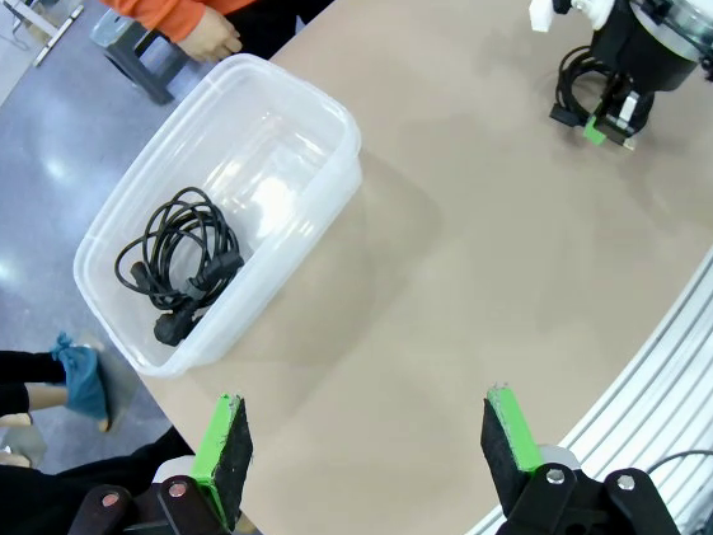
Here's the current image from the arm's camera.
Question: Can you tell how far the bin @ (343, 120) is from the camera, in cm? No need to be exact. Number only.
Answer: 42

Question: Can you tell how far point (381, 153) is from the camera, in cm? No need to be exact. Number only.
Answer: 53

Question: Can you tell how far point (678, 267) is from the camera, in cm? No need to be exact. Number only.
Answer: 42

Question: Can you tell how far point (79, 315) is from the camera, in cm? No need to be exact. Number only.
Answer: 175

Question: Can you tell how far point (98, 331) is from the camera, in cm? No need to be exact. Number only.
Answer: 170

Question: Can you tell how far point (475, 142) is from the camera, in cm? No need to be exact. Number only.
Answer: 51

